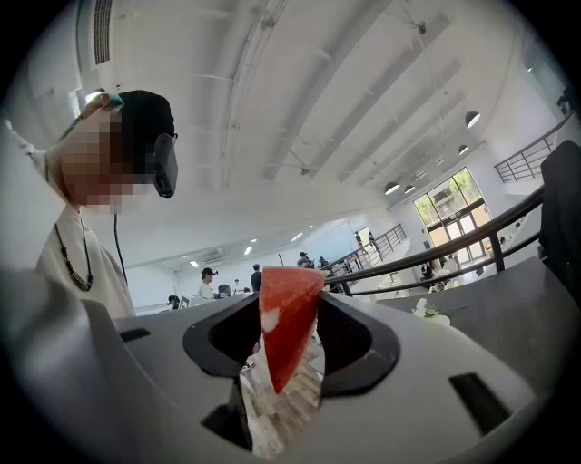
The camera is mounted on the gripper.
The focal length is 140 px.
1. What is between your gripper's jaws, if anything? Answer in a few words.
A red, wedge-shaped piece
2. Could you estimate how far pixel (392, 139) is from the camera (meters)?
2.92 m or so.
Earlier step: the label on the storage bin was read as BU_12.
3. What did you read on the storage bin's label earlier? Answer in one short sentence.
The storage bin's label read BU_12.
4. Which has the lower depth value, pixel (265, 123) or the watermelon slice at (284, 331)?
The watermelon slice at (284, 331) is closest.
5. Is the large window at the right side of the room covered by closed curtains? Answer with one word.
No
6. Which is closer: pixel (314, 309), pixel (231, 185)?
pixel (314, 309)
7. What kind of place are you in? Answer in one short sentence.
I am in a large indoor space with a high white ceiling and railings.
